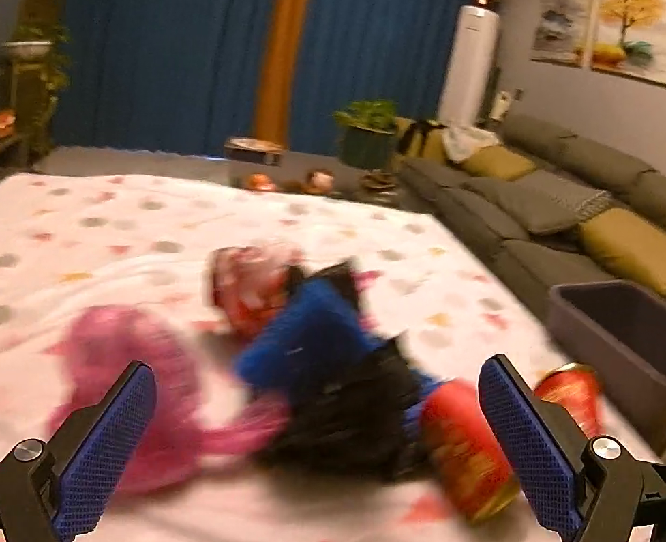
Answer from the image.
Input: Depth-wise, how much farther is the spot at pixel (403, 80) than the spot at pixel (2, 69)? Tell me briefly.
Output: Roughly 173 centimetres farther from the camera.
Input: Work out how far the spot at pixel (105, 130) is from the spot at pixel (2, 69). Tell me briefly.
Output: About 131 centimetres.
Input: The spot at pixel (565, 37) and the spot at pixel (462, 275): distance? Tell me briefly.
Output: It's about 284 centimetres.
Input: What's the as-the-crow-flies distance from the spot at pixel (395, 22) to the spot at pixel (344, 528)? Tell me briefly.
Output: 353 centimetres
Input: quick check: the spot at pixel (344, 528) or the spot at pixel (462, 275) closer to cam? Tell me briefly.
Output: The spot at pixel (344, 528) sits closer.
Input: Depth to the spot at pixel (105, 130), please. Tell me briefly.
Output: It's 279 centimetres away.
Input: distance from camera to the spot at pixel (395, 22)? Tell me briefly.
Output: I'd estimate 294 centimetres.
